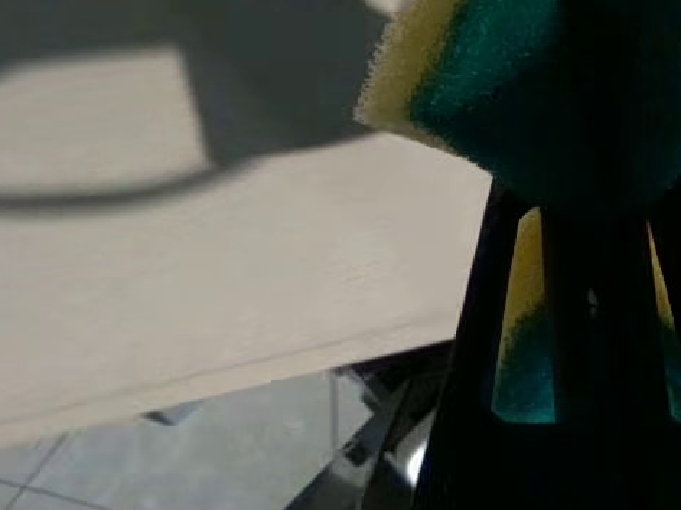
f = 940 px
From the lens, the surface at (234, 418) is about 62.7in away.
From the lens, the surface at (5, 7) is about 8.0in away.
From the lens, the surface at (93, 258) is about 9.3in away.
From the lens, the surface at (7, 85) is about 8.3in away.
